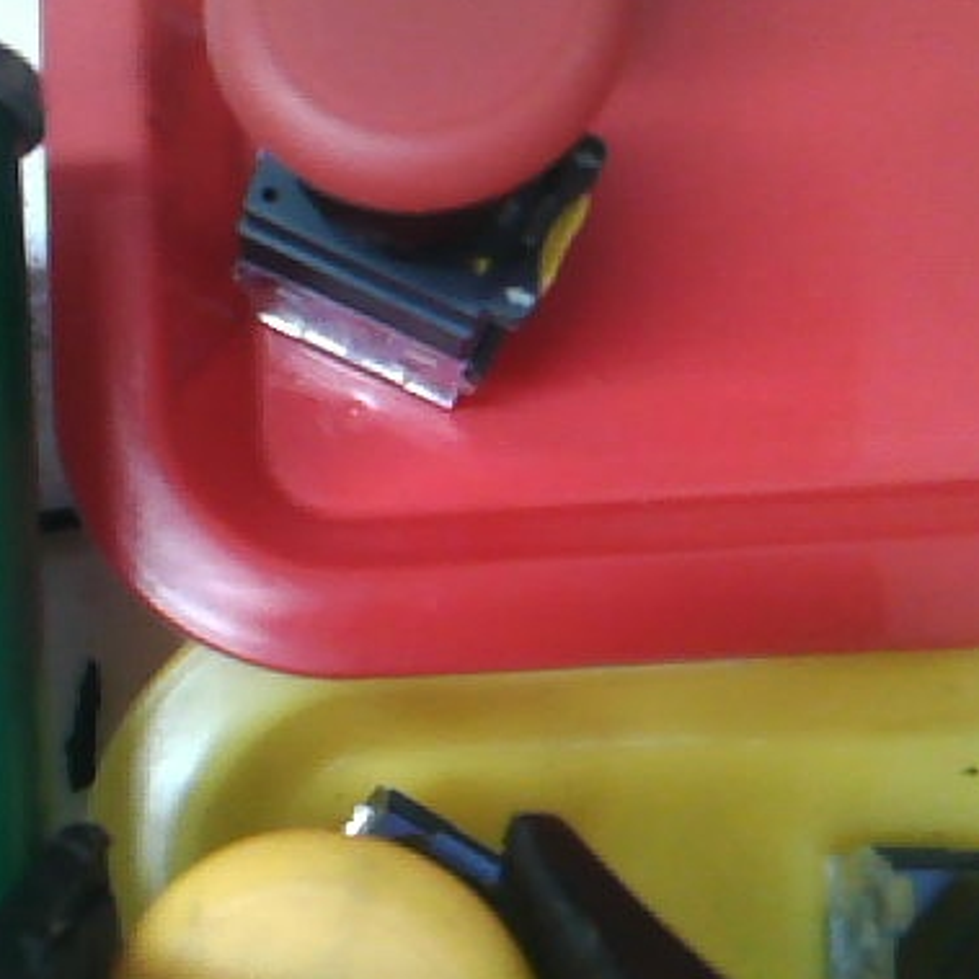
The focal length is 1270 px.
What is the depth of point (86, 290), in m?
0.161
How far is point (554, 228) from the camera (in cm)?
15.1
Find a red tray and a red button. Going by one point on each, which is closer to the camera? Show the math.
Red tray: pixel (814, 401), depth ≈ 18.7 cm
Red button: pixel (406, 96), depth ≈ 11.5 cm
Compare the depths: 11.5 < 18.7
Closer: red button
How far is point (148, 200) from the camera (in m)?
0.163
